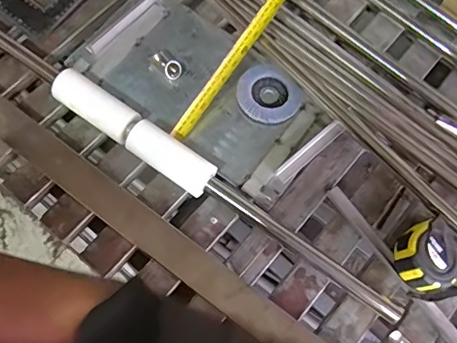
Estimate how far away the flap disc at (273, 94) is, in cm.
68.7
